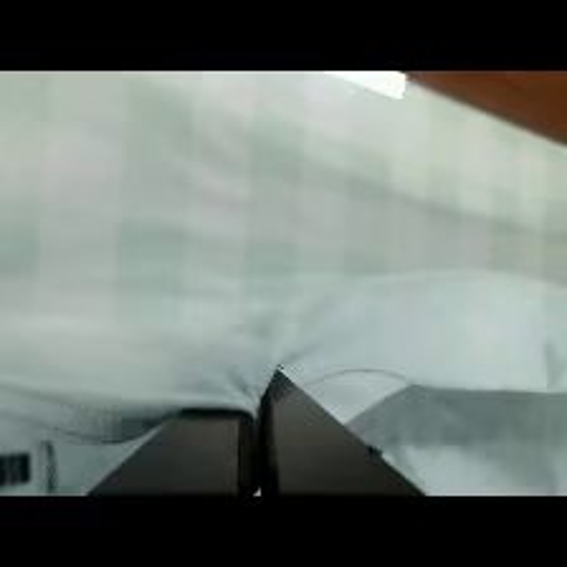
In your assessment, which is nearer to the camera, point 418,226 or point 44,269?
point 44,269

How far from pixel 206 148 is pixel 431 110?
0.672 ft

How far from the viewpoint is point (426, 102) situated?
0.463m

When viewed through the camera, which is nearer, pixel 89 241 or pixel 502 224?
pixel 89 241

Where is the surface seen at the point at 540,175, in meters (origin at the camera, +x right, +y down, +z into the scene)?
(0.247, -0.105, 0.545)

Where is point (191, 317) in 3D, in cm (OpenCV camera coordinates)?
(-4.1, 1.4, 34.4)

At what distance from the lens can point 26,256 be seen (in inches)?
11.63

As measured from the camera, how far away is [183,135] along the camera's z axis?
13.63 inches

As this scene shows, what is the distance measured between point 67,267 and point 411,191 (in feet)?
0.853

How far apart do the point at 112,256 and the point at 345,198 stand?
6.68 inches

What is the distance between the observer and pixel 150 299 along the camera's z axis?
0.330 metres

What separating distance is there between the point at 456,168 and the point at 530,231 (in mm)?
106

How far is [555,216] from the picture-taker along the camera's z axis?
0.555 m

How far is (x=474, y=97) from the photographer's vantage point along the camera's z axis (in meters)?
0.494

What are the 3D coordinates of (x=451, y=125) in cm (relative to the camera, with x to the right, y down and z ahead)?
(14.8, -13.3, 47.9)

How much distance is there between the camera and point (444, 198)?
47.0 cm

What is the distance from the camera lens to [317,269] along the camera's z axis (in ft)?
1.300

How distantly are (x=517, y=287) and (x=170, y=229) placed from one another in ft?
1.057

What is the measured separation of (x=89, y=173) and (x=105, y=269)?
0.050 metres

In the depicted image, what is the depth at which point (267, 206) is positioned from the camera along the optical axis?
0.376 m
